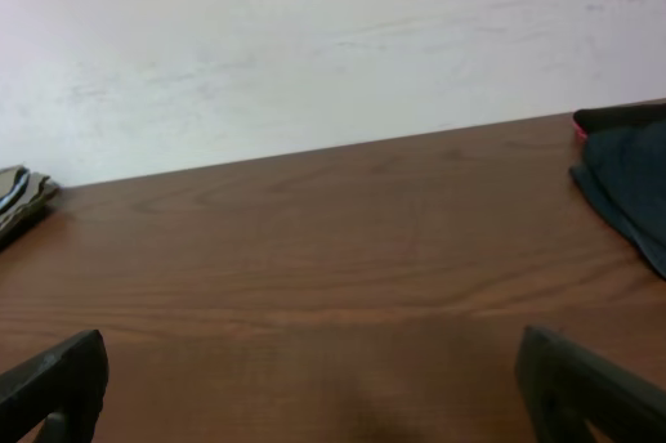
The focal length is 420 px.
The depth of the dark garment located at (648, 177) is 0.383 m.
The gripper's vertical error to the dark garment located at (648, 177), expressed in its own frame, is 0.061 m down.
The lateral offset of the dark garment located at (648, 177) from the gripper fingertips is 0.313 m to the right.
